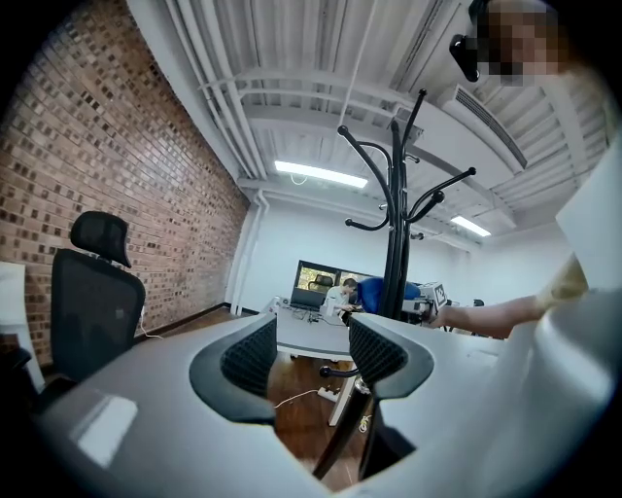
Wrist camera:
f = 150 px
Q1. Camera distance of the coat rack at (393, 243)? Answer in feet. No need to be exact.
A1. Roughly 1 ft from the viewpoint.

Q2. How far from the camera would you say the surface at (446, 220) is? Answer in feet. No need to be exact.
A2. That's 9 ft.

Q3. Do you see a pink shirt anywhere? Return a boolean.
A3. false

Q4. Given the surface at (182, 312) and the surface at (430, 187), return the one farther from the camera.
A4. Farther: the surface at (430, 187)

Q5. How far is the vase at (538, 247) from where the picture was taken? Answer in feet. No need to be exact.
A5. This image doesn't seem to have a vase in it.

